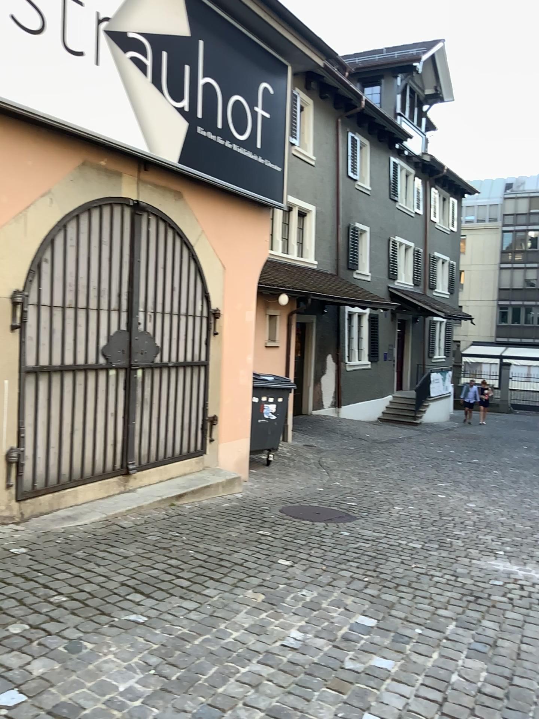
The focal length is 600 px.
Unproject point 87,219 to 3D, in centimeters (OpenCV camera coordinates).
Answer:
(-151, -110, 498)

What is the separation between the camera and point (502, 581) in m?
4.02

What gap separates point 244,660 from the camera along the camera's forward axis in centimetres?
269

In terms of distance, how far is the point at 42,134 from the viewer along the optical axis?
453cm

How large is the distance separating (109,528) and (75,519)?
32 cm

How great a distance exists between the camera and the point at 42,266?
4641mm

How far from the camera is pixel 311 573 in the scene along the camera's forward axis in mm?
3932

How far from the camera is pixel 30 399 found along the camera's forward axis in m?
4.64

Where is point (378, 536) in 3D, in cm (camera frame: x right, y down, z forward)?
(90, 151, 489)

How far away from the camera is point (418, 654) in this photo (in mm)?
2908

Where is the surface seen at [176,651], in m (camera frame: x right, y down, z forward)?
(-0.42, 1.36, 2.71)

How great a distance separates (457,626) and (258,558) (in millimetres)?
1381

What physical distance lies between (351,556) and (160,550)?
1374 millimetres

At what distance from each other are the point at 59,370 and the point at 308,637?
2.94 meters

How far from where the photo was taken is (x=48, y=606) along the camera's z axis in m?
3.03

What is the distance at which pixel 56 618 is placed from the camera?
2.92 meters
